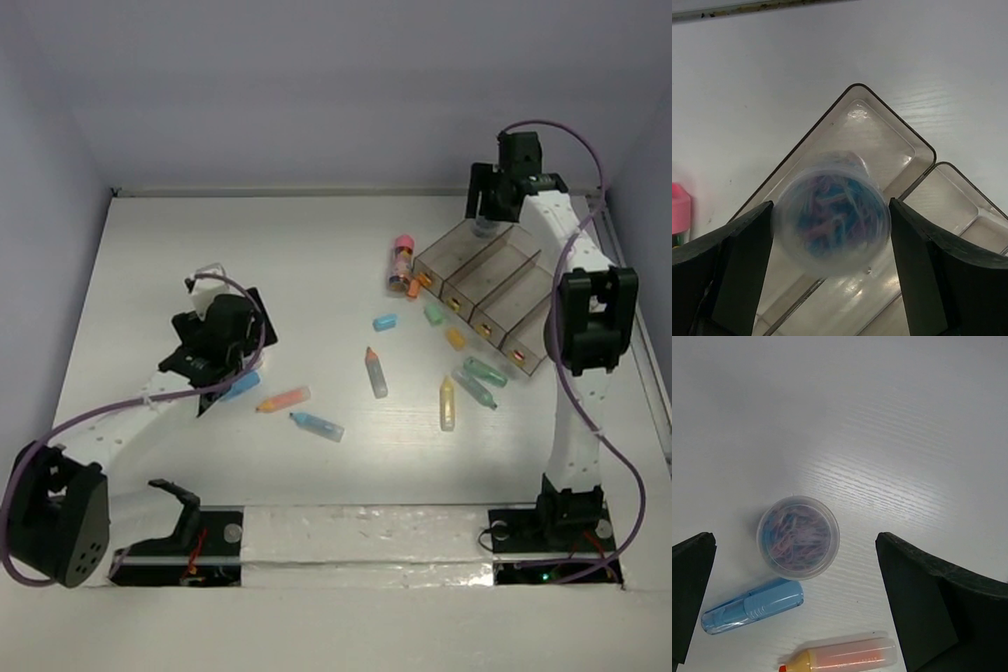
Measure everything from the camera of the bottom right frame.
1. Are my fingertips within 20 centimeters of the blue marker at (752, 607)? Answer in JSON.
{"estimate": true}
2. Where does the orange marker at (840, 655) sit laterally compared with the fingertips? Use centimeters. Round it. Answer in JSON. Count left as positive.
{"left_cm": -4}
